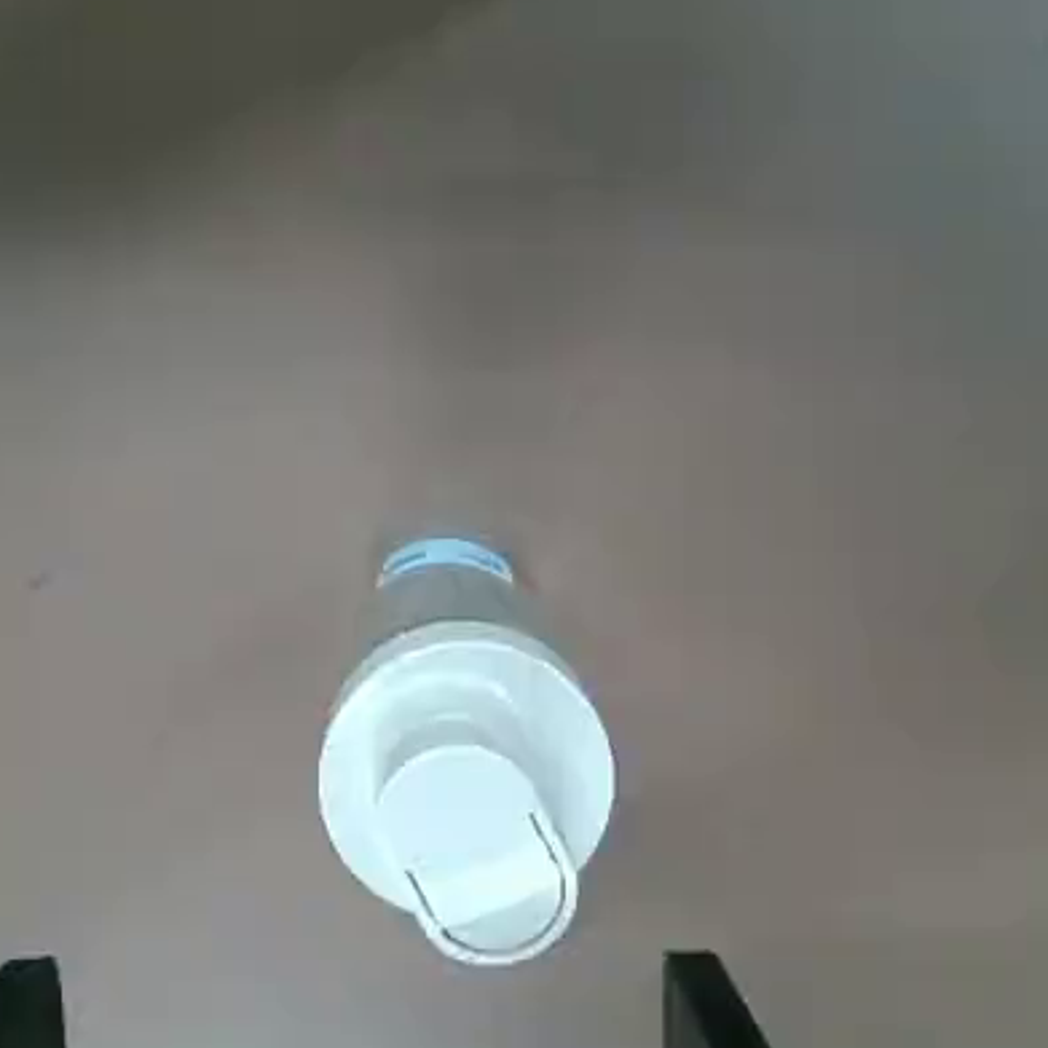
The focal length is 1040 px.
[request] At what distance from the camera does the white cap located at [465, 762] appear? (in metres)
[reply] 0.171
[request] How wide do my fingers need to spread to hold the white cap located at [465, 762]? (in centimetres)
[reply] 5.9
